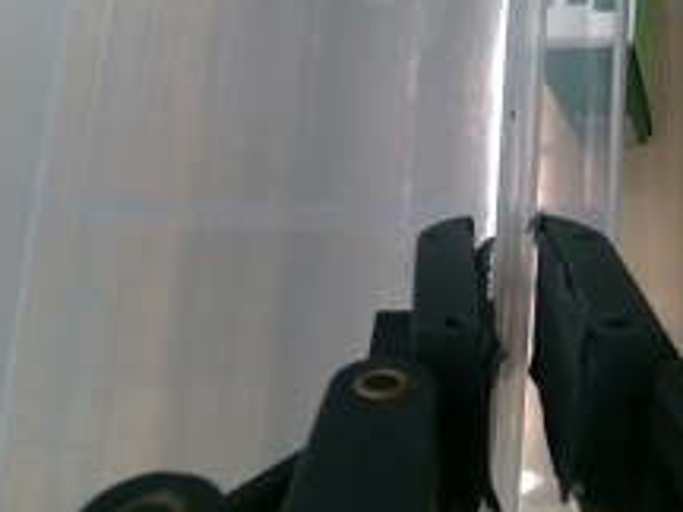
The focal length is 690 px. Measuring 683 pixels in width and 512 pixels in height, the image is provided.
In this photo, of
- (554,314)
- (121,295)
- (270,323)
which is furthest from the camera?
(121,295)

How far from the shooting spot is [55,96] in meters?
0.239

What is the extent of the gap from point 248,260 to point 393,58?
0.234 feet

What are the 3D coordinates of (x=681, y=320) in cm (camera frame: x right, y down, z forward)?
(12.2, 2.3, 23.3)

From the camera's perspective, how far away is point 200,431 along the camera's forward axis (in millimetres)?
209

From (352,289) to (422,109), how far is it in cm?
5.2

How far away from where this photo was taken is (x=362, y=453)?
0.063 metres

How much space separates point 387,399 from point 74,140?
195mm

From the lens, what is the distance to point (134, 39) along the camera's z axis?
0.230 meters

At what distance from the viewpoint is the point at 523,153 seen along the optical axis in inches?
4.33

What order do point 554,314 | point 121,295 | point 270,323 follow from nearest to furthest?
point 554,314, point 270,323, point 121,295

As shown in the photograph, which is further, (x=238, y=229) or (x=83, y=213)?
(x=83, y=213)

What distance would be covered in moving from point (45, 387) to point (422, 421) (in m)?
0.196

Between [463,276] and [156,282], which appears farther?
[156,282]

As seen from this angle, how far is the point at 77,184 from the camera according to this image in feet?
0.766

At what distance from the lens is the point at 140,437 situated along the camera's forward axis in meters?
0.218

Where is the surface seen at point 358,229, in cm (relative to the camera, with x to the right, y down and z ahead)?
(0.5, -0.7, 18.7)

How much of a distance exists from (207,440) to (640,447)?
0.505ft

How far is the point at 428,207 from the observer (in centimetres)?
17.7

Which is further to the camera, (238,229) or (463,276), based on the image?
(238,229)

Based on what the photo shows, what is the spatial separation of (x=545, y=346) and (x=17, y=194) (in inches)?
7.99

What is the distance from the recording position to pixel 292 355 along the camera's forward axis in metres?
0.198

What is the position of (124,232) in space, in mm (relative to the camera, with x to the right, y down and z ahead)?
(-66, -8, 225)
